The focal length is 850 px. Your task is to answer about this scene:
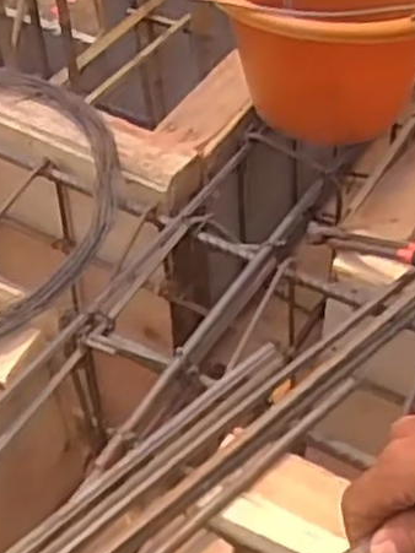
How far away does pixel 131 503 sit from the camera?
56.8cm

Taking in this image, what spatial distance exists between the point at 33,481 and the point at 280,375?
0.988 feet

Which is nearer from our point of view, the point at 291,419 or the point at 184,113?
the point at 291,419

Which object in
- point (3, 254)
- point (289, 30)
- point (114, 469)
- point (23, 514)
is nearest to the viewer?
point (114, 469)

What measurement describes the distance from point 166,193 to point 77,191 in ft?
0.295

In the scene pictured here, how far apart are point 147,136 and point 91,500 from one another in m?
0.361

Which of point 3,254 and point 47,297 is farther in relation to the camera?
point 3,254

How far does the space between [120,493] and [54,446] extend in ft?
0.835

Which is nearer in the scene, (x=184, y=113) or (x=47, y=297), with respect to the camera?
(x=47, y=297)

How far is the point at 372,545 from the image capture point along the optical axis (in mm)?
401

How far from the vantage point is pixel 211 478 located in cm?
57.9

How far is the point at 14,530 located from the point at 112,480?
10.84 inches

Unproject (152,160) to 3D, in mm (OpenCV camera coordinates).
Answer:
(-50, -109, 790)

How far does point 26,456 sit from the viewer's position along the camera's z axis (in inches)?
31.59

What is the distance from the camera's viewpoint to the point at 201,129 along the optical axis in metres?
0.831

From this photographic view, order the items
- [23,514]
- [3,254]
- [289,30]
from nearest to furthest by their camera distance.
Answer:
[289,30] < [23,514] < [3,254]

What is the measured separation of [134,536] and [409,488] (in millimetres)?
231

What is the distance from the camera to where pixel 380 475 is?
0.394m

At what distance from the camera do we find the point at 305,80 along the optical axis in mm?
723

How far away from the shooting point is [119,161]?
2.590ft

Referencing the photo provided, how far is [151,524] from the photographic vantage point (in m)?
0.561

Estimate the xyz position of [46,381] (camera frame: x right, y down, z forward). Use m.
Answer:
(-0.123, 0.080, 0.672)

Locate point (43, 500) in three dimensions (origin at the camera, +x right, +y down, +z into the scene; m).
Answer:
(-0.153, 0.210, 0.827)
